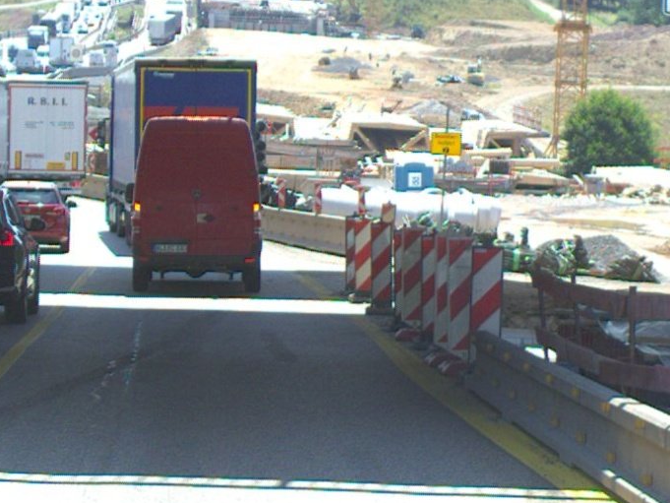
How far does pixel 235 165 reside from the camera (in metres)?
49.6

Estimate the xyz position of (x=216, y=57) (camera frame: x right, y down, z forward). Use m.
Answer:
(-2.47, -4.02, 70.38)

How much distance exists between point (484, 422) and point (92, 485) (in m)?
6.33

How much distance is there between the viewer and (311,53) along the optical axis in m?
70.5

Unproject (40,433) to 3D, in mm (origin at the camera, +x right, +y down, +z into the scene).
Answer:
(-1960, 1206, 22447)

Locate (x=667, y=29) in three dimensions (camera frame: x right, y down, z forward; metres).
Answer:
(2.09, -1.39, 21.30)

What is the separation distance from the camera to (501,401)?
2680cm

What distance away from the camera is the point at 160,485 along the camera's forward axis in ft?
60.8

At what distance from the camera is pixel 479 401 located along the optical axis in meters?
26.7

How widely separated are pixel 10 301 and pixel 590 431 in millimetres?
18155

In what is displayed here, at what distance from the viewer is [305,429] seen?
23.5m

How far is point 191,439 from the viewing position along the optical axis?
2222 cm

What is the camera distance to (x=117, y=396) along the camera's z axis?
88.2 feet

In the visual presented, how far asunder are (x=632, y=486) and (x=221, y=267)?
31.0 meters

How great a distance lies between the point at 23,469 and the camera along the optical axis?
1969cm
